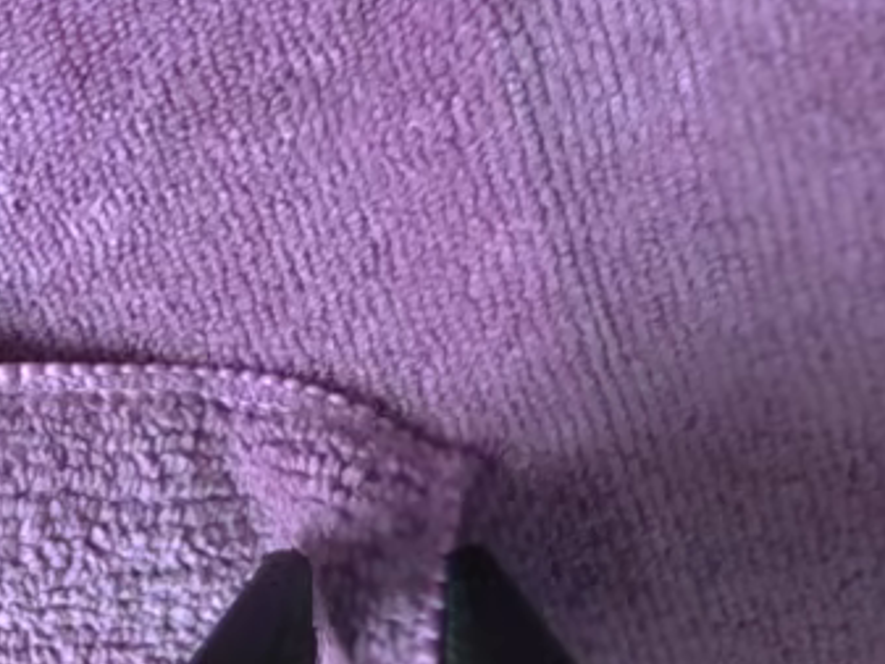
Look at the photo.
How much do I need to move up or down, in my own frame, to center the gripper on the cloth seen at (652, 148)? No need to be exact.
In the gripper frame, the vertical correction needed to align with the cloth seen at (652, 148) is 48 millimeters up.
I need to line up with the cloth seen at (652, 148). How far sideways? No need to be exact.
Laterally, the cloth seen at (652, 148) lies away from the gripper tips by 30 millimeters to the right.
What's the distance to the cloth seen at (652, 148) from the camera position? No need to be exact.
The range from the camera to the cloth seen at (652, 148) is 89 millimeters.
